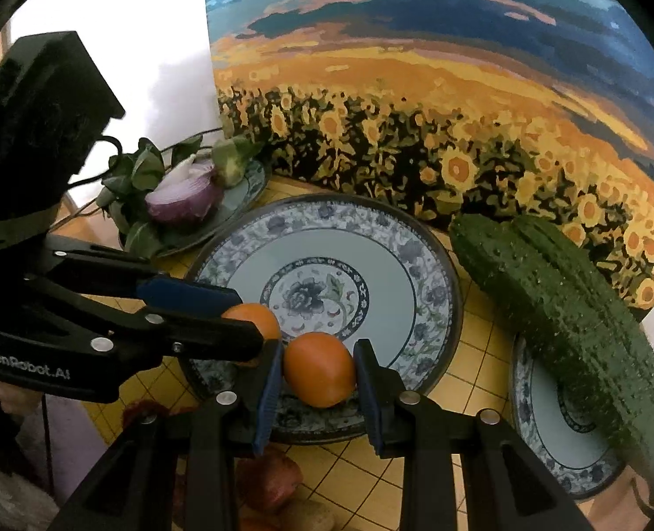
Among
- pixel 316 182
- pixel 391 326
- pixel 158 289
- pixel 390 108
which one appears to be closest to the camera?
pixel 158 289

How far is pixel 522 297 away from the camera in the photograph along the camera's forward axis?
0.107 m

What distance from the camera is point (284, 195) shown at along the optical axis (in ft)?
0.824

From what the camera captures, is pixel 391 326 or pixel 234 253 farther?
pixel 234 253

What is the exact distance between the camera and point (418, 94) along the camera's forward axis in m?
0.151

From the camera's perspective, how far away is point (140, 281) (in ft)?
0.378

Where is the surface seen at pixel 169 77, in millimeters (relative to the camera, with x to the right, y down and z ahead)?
(-225, -278, 269)

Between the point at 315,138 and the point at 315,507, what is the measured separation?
0.867ft

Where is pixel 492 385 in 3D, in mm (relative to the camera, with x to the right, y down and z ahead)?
(95, 67, 121)

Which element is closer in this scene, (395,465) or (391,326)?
(395,465)

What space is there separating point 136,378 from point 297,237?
0.522ft

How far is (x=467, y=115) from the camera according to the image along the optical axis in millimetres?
140

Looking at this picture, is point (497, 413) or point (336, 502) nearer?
point (497, 413)

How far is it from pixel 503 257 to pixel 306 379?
112mm

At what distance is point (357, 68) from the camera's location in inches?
6.36

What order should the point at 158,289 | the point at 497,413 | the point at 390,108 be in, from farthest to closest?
the point at 390,108 → the point at 158,289 → the point at 497,413

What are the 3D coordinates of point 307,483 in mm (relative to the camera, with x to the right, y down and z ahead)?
(-9, 106, 99)

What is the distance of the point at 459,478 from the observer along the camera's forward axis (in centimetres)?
9.2

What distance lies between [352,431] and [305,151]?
23.4cm

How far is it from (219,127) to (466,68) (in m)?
0.312

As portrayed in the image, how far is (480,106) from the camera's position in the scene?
0.130 metres

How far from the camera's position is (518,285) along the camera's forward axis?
10.8 cm

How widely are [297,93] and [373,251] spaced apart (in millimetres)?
157
